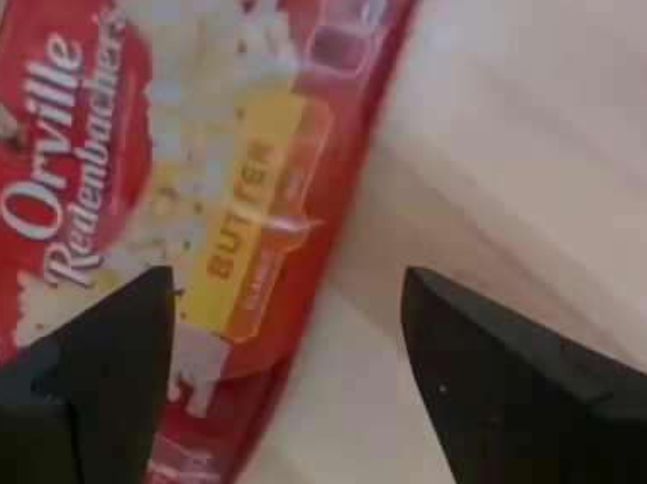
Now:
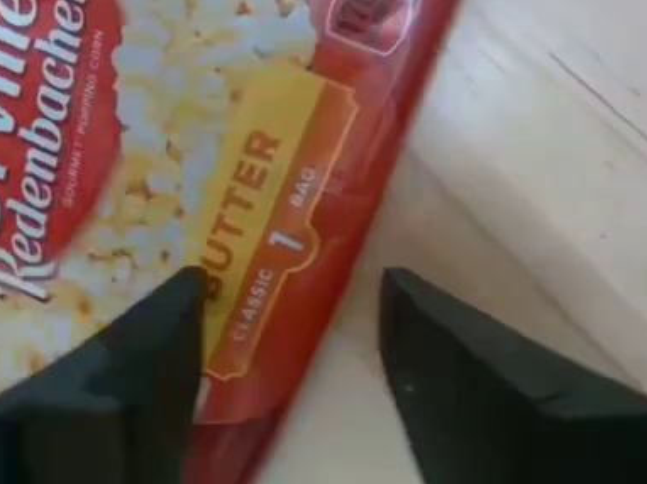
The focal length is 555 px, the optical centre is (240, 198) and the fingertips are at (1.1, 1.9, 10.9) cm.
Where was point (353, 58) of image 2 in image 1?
[327, 81]
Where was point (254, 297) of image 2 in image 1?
[260, 273]
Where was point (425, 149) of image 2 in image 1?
[391, 142]
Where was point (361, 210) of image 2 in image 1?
[340, 196]
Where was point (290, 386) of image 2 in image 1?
[291, 340]
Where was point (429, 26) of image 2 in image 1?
[384, 51]
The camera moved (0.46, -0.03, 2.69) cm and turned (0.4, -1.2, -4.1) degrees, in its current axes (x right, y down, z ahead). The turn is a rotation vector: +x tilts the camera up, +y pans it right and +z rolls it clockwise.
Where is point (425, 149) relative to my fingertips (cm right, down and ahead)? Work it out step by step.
Match in image 1: (391, 142)
Lens distortion: small
Corrected for the turn = (391, 142) rotated by (-0.4, 1.2, 4.1) degrees = (407, 157)
Disparity in x = 407 - 425 = -18 px
Pixels from centre = 407 - 240 = 167 px
Depth = (focal length * move right - pixels from centre * move ahead) / disparity = (555 * 0.46 - 167 * 2.69) / (-18) = (255.3 - 449.23) / (-18) = -193.93 / (-18) = 10.8 cm
Right of the camera = (x - centre x) * depth / focal length = (425 - 240) * 10.8 / 555 = 3.6 cm
Down from the camera = (y - centre y) * depth / focal length = (149 - 198) * 10.8 / 555 = -1.0 cm
Offset = (right, down, depth) - fingertips = (3.6, -1.0, 10.8) - (1.1, 1.9, 10.9) = (2.5, -2.9, -0.1) cm
Would closing now pinch that exact spot? no
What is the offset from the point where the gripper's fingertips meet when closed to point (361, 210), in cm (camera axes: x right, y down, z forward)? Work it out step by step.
Match in image 1: (340, 196)
Lens distortion: small
Corrected for the turn = (340, 196) rotated by (-0.4, 1.2, 4.1) degrees = (352, 207)
Disparity in x = 352 - 361 = -9 px, too small to triangulate
Depth by eye ~ 9.8 cm
Right of the camera = (x - centre x) * depth / focal length = (361 - 240) * 9.8 / 555 = 2.1 cm
Down from the camera = (y - centre y) * depth / focal length = (210 - 198) * 9.8 / 555 = 0.2 cm
Offset = (right, down, depth) - fingertips = (2.1, 0.2, 9.8) - (1.1, 1.9, 10.9) = (1.0, -1.7, -1.1) cm
Would closing now pinch that exact spot? no
